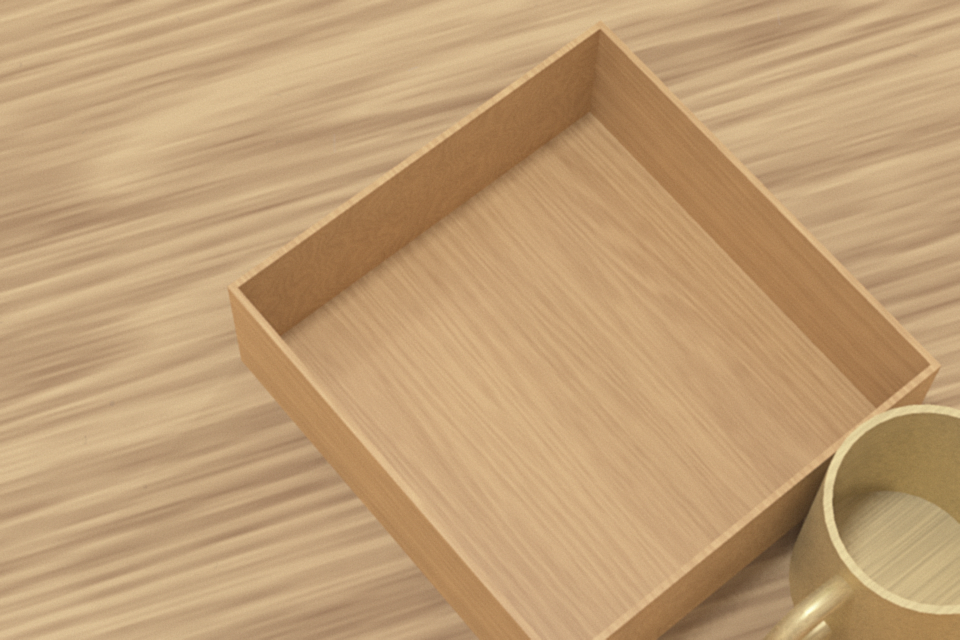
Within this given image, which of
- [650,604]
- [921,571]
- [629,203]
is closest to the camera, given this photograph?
[650,604]

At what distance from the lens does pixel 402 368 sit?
902 millimetres

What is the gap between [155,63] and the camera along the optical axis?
96.2 centimetres

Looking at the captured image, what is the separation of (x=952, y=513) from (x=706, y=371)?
110mm

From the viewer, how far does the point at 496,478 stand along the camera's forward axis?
884 millimetres

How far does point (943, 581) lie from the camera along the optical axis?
86.9cm

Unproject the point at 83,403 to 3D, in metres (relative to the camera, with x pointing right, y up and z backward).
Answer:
(-0.156, -0.033, -0.897)

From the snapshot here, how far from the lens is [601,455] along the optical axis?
88.9cm

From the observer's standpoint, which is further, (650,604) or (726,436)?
(726,436)

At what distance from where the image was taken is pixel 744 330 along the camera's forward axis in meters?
0.912

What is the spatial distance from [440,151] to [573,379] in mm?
106

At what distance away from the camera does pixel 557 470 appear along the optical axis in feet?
2.905

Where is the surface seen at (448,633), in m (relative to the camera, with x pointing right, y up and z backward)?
(-0.012, -0.119, -0.861)

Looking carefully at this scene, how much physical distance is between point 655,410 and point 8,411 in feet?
0.836

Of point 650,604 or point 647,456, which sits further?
point 647,456

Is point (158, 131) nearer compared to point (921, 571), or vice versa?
point (921, 571)

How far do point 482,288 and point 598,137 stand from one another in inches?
3.35

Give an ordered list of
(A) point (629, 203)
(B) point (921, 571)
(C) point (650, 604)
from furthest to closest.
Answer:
(A) point (629, 203) → (B) point (921, 571) → (C) point (650, 604)

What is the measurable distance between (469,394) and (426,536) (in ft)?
0.292

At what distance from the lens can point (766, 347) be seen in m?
0.909

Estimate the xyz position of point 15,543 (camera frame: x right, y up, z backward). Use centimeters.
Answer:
(-17.8, -8.6, -87.2)

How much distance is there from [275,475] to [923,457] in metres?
0.248

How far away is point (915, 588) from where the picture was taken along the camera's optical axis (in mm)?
867
